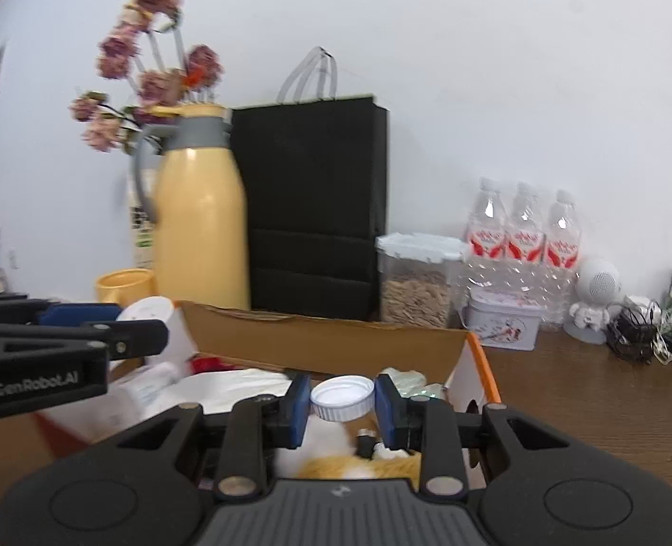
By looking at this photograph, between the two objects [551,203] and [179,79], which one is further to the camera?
[551,203]

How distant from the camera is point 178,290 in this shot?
0.433 m

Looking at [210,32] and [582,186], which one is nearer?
[582,186]

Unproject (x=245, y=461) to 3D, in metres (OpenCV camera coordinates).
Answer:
(-0.019, 0.038, 0.062)

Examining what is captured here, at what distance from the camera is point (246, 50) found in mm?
585

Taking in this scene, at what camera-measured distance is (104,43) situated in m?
0.367

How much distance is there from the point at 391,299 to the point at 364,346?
0.155m

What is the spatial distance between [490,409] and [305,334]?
10.92 inches

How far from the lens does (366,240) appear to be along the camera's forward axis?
484 mm

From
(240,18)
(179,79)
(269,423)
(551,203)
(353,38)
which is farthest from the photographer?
(240,18)

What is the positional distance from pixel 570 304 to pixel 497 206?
205 millimetres

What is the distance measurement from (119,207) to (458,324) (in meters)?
0.833

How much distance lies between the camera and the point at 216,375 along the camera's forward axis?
10.41 inches

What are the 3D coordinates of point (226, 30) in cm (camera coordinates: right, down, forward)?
(-22.8, -51.1, 58.4)

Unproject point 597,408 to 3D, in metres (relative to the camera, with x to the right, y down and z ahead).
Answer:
(0.290, 0.143, 0.289)

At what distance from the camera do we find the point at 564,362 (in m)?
0.396

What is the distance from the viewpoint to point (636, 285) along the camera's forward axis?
0.461 meters

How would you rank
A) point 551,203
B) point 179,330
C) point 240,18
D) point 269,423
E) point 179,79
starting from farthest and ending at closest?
point 240,18, point 551,203, point 179,79, point 179,330, point 269,423

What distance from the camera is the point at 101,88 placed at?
72.5 centimetres

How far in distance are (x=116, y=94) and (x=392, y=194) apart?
0.768 m

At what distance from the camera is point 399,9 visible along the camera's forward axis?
0.484m

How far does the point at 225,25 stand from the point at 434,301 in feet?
2.231

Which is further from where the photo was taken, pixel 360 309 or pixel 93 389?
pixel 360 309
